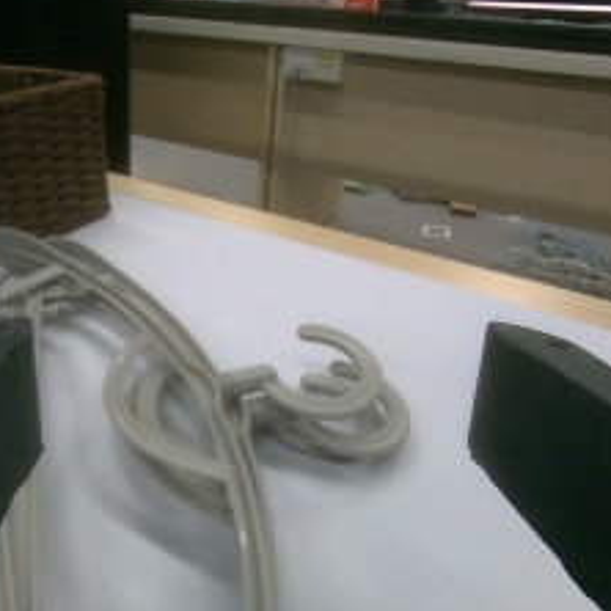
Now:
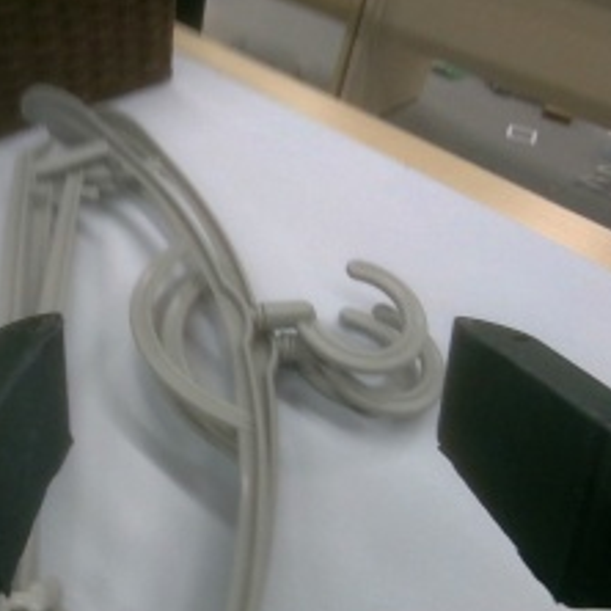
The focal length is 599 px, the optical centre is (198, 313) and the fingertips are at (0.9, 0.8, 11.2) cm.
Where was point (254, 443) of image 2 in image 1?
[243, 493]
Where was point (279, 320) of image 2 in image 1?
[245, 385]
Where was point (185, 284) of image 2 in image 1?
[152, 372]
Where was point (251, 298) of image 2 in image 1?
[215, 371]
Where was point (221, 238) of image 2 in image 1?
[179, 329]
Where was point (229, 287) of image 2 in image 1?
[193, 364]
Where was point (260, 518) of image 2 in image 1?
[262, 568]
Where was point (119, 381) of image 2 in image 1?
[104, 472]
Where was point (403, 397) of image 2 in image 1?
[375, 438]
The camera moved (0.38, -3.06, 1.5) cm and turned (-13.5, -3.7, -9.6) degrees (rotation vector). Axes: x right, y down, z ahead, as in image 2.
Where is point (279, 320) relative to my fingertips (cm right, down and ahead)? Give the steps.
In image 1: (245, 385)
Lens distortion: small
Corrected for the turn = (245, 385) rotated by (13.5, 3.7, 9.6) degrees = (283, 254)
Parallax in y = 254 - 320 = -66 px
Pixels from centre = 254 - 313 = -59 px
Depth = (focal length * move down - pixels from centre * move ahead) / parallax = (599 * (-3.06) - (-59) * 1.5) / (-66) = (-1832.94 - (-88.5)) / (-66) = -1744.44 / (-66) = 26.4 cm
Right of the camera = (x - centre x) * depth / focal length = (279 - 198) * 26.4 / 599 = 3.6 cm
Down from the camera = (y - centre y) * depth / focal length = (320 - 313) * 26.4 / 599 = 0.3 cm
From the fingertips = (right, down, depth) - fingertips = (3.6, 0.3, 26.4) - (0.9, 0.8, 11.2) = (2.7, -0.5, 15.2) cm
Would the fingertips close on that exact spot? no
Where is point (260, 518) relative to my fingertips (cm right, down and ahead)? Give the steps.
In image 1: (262, 568)
Lens distortion: small
Corrected for the turn = (262, 568) rotated by (13.5, 3.7, 9.6) degrees = (266, 425)
Parallax in y = 425 - 518 = -93 px
Pixels from centre = 425 - 313 = 112 px
Depth = (focal length * move down - pixels from centre * move ahead) / parallax = (599 * (-3.06) - 112 * 1.5) / (-93) = (-1832.94 - 168) / (-93) = -2000.94 / (-93) = 21.5 cm
Right of the camera = (x - centre x) * depth / focal length = (260 - 198) * 21.5 / 599 = 2.2 cm
Down from the camera = (y - centre y) * depth / focal length = (518 - 313) * 21.5 / 599 = 7.4 cm
From the fingertips = (right, down, depth) - fingertips = (2.2, 7.4, 21.5) - (0.9, 0.8, 11.2) = (1.3, 6.6, 10.3) cm
Would the fingertips close on that exact spot? no
